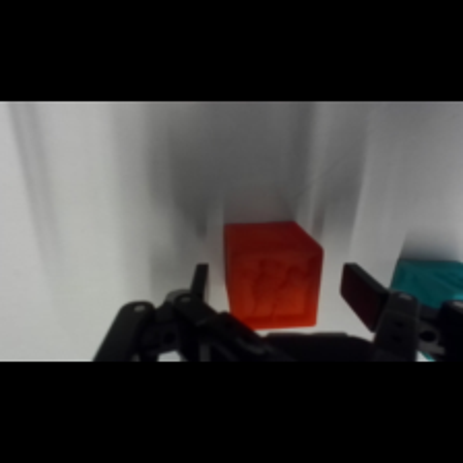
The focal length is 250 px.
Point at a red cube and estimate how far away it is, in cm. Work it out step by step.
Position in the image: (271, 271)
Edges: (225, 278), (318, 273)
Size in pixels = sqrt((318 - 225)^2 + (278 - 273)^2) = 93 px
Physical size ≈ 5.5 cm
Depth = focal length * physical size / size in pixels = 250 * 5.5 / 93 = 14.8 cm
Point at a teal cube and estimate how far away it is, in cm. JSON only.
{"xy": [433, 278], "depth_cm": 17.8}
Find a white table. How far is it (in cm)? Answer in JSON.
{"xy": [83, 228], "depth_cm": 18.0}
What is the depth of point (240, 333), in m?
0.080
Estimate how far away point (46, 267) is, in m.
0.187
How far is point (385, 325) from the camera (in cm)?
8.4
